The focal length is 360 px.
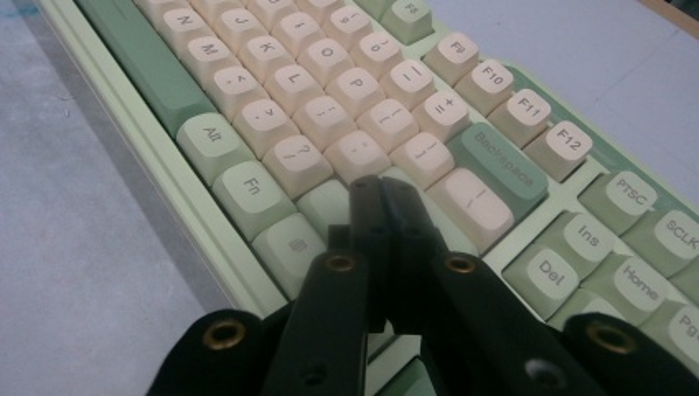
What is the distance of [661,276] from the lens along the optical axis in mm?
111

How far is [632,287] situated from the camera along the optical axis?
108 mm

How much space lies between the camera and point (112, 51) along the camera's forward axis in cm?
13.5

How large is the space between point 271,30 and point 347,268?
0.394 ft

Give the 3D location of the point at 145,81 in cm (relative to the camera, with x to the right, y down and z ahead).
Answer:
(-7.0, -4.0, 12.3)

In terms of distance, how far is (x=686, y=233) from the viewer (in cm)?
11.7

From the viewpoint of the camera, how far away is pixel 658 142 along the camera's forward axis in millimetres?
205

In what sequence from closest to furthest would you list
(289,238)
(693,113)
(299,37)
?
(289,238) → (299,37) → (693,113)

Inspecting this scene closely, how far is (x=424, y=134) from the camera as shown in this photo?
12.8 cm

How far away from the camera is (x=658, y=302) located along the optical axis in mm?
106

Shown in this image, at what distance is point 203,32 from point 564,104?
0.152m

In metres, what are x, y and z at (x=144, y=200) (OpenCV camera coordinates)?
(-0.074, 0.001, 0.130)

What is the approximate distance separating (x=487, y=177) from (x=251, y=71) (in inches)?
3.76

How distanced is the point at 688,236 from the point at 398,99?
0.107 meters

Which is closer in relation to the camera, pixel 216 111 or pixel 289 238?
pixel 289 238

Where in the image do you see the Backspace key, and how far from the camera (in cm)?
(498, 165), 12.4 cm

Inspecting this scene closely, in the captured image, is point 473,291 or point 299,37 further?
point 299,37

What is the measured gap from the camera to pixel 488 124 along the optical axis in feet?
0.457
